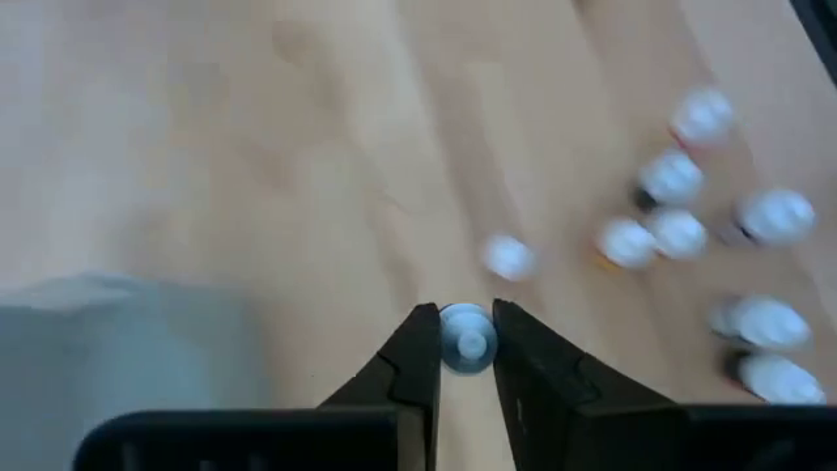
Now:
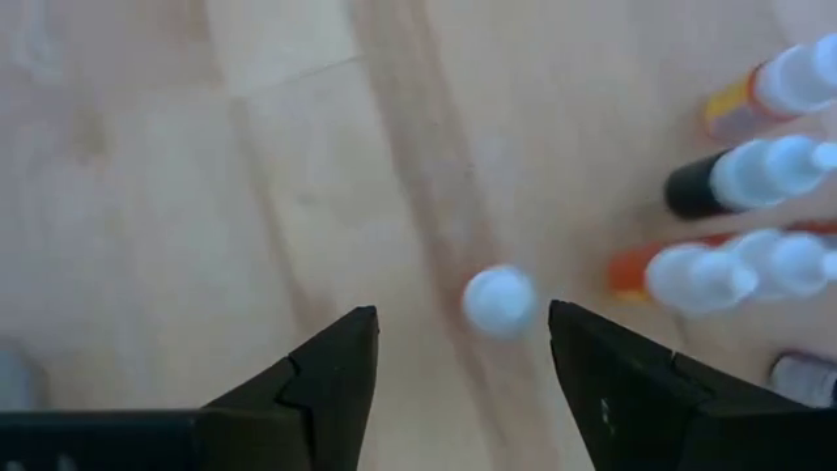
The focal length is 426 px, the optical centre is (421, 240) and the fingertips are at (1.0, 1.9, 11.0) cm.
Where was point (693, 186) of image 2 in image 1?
[638, 187]
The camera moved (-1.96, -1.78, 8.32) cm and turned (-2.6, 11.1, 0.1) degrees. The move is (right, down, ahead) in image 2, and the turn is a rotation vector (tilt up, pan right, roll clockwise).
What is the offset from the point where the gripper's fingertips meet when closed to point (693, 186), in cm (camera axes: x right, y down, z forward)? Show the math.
In image 1: (638, 187)
Lens distortion: small
Corrected for the turn = (638, 187) rotated by (2.6, -11.1, -0.1) degrees = (543, 172)
Parallax in x = 543 - 693 = -150 px
Pixels from centre = 543 - 421 = 122 px
Depth = (focal length * move right - pixels from centre * move ahead) / parallax = (426 * (-1.96) - 122 * 8.32) / (-150) = (-834.96 - 1015.04) / (-150) = -1850 / (-150) = 12.3 cm
Right of the camera = (x - centre x) * depth / focal length = (693 - 421) * 12.3 / 426 = 7.9 cm
Down from the camera = (y - centre y) * depth / focal length = (186 - 240) * 12.3 / 426 = -1.6 cm
Offset = (right, down, depth) - fingertips = (7.9, -1.6, 12.3) - (1.0, 1.9, 11.0) = (6.9, -3.5, 1.3) cm
Between the fingers? no
